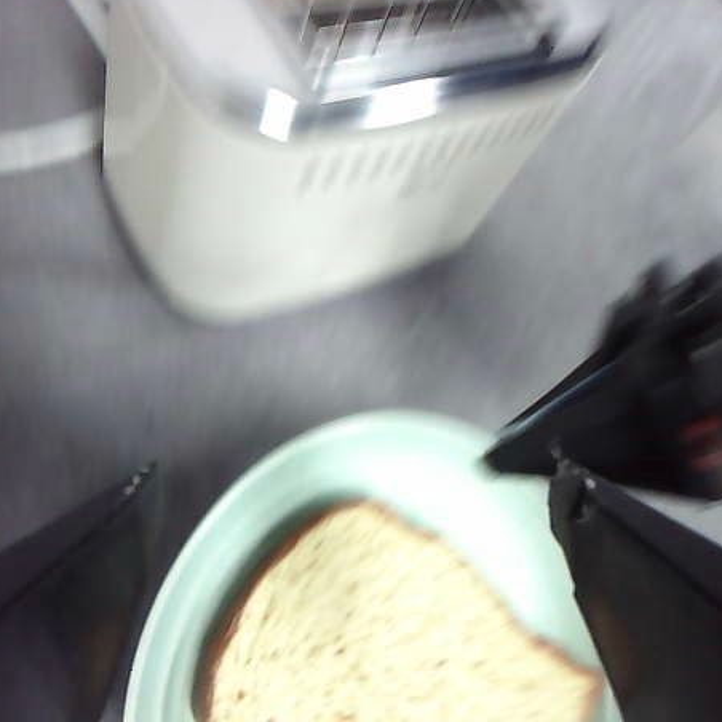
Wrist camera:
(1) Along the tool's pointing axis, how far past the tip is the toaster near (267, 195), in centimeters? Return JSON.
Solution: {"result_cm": 22.9}
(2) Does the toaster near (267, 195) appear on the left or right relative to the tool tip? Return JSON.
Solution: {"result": "left"}
